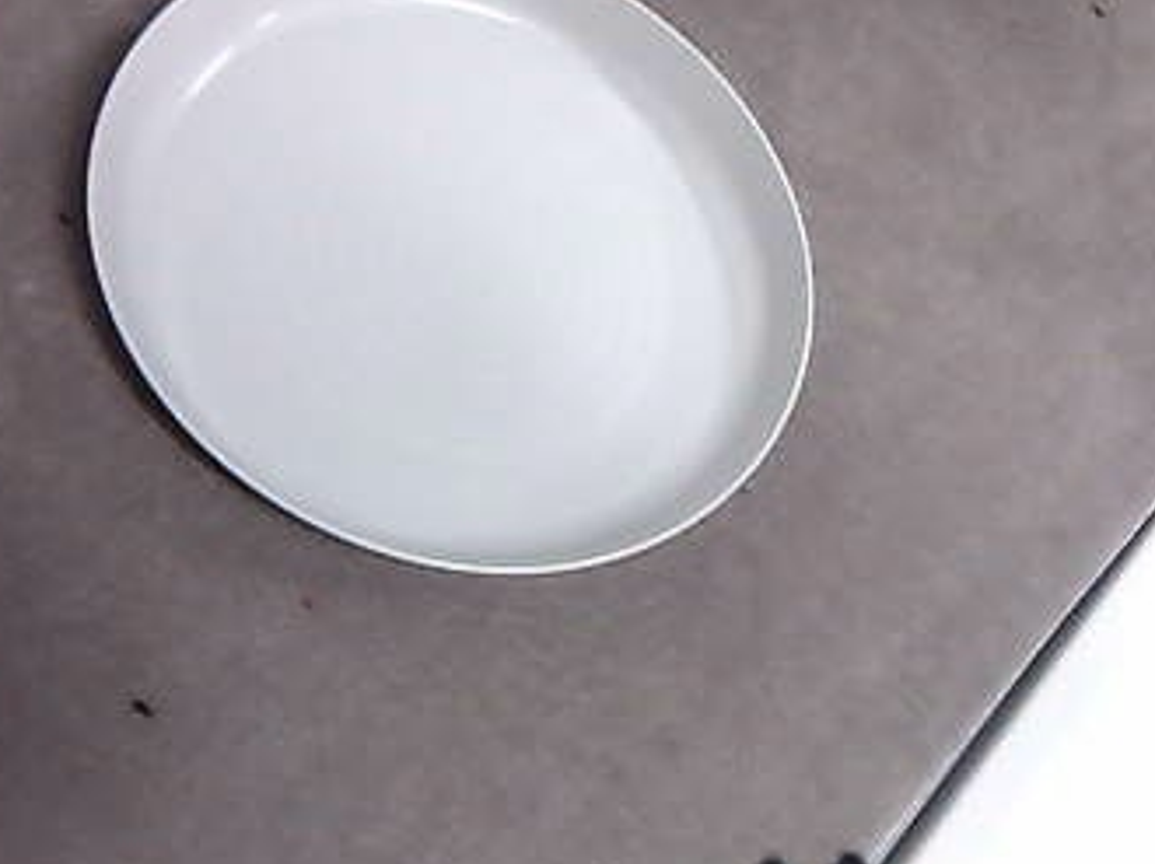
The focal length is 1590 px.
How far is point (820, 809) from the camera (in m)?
0.417
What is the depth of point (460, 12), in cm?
44.7
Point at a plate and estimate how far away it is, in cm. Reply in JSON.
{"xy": [446, 246], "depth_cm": 42.3}
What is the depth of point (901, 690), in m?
0.439
